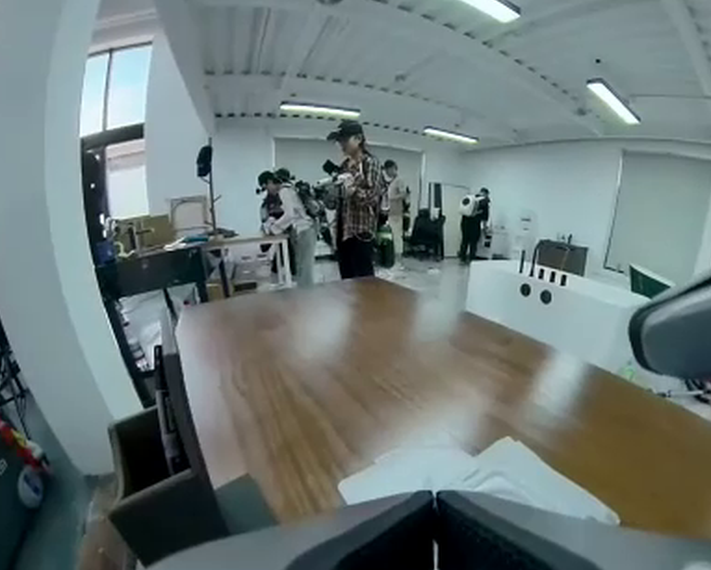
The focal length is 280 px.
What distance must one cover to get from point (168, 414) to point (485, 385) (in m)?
0.339

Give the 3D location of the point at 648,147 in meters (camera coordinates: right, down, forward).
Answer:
(4.106, -2.402, 2.725)

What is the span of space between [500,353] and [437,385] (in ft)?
0.493

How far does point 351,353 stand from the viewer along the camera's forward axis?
43.8 centimetres

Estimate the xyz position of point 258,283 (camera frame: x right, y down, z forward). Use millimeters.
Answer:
(-1384, -50, 4131)

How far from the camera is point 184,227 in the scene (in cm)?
515.2

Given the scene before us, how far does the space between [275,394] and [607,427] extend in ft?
1.354

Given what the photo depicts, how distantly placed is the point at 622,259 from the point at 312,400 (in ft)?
17.041

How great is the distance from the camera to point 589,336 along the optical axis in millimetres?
1421

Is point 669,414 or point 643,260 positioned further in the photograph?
point 643,260

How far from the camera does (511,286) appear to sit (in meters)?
2.060

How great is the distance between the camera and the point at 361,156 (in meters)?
2.179

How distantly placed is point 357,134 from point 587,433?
232.0 cm

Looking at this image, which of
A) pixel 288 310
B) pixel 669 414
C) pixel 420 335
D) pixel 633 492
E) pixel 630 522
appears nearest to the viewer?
pixel 630 522

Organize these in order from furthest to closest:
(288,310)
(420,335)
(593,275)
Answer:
(593,275) → (288,310) → (420,335)

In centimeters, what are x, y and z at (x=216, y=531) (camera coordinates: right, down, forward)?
(-9.1, 13.5, 12.3)

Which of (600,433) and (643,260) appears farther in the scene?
(643,260)

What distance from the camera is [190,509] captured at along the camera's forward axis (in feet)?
0.377

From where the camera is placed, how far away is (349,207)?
2.138m

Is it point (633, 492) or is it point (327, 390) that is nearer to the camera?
point (633, 492)

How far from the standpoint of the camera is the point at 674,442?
0.509 ft

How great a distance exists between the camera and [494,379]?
1.094 ft

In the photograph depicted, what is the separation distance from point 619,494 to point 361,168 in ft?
7.566
